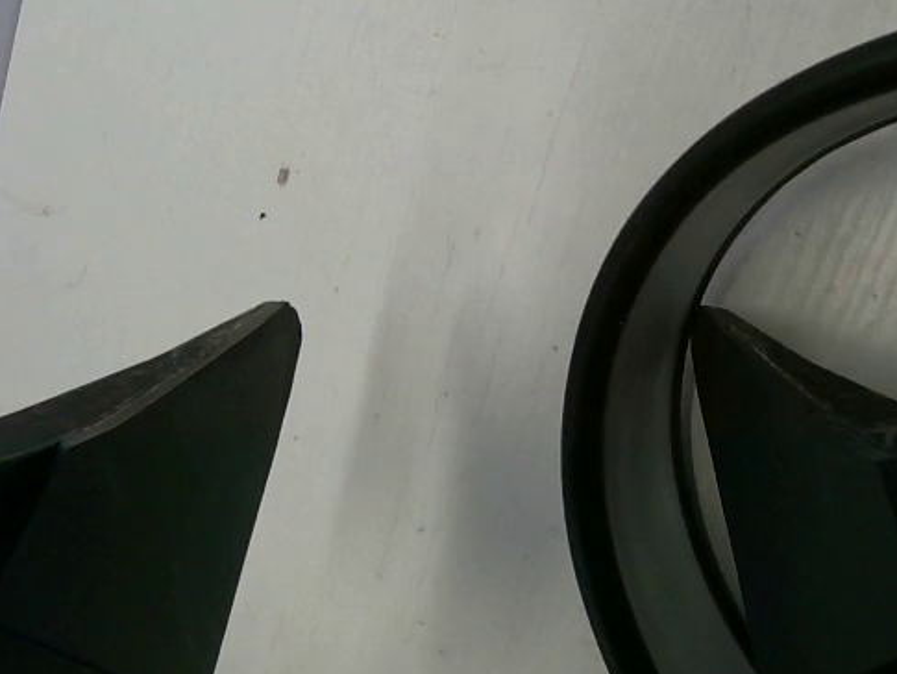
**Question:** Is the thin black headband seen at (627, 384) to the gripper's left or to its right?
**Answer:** Right

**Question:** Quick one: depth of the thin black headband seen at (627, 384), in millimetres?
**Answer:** About 138 mm

